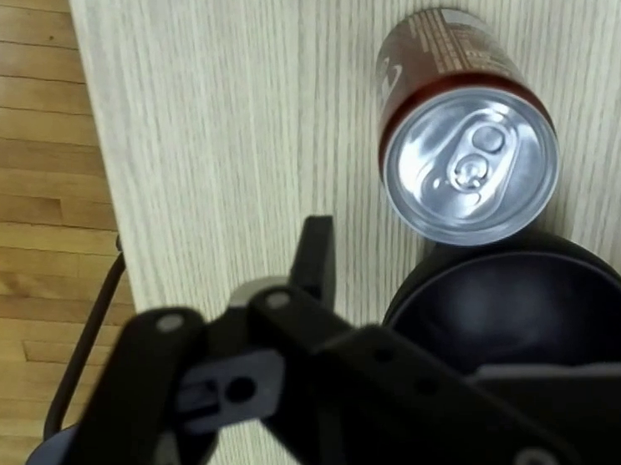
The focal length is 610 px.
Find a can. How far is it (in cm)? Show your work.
Location: (465, 126)
Opposite edges: (379, 129), (551, 124)
Span in pixels = √((551 - 379)² + (129 - 124)²) = 172 px
Real span ≈ 5.1 cm
Depth = focal length · real span / span in pixels = 610 · 5.1 / 172 = 18.1 cm
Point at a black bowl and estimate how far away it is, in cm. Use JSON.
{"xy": [517, 301], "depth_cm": 32.0}
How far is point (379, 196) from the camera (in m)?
0.31
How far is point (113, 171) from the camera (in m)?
0.30
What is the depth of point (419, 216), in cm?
19.3
